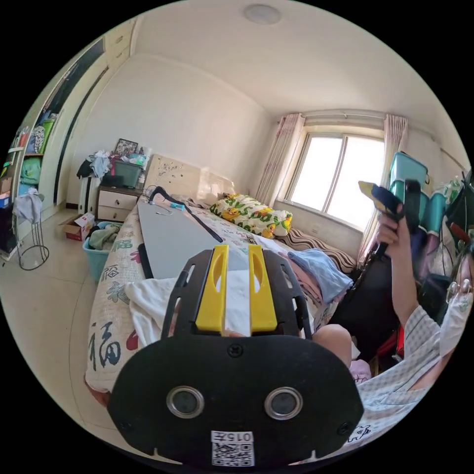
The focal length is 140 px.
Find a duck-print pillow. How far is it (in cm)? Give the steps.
Location: (244, 211)
Edges: (217, 201), (289, 230)
Apparent size = √((289 - 217)² + (230 - 201)²) = 78 px
Physical size ≈ 117.3 cm
Distance = focal length × physical size / apparent size = 140 × 117.3 / 78 = 210.5 cm
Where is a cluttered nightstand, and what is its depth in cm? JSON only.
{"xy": [116, 210], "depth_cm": 141.8}
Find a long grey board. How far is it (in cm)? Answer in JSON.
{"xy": [170, 241], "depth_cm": 69.6}
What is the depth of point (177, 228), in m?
0.942
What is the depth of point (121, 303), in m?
0.251
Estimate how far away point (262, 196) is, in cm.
274.3
